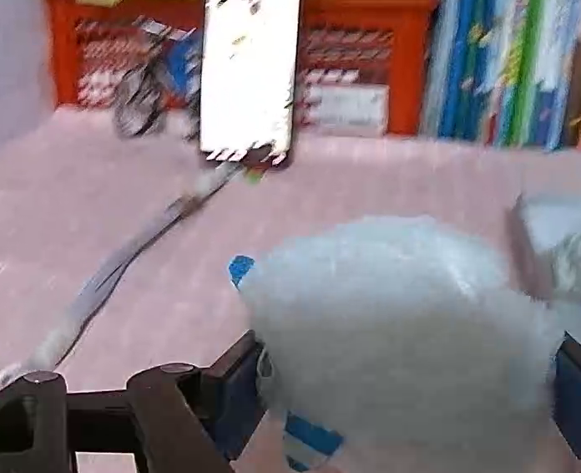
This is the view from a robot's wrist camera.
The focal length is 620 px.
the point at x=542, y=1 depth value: 50 centimetres
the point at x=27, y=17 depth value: 54 centimetres
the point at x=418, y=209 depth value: 44 centimetres
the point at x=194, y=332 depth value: 33 centimetres
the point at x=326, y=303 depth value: 14 centimetres
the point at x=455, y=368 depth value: 13 centimetres
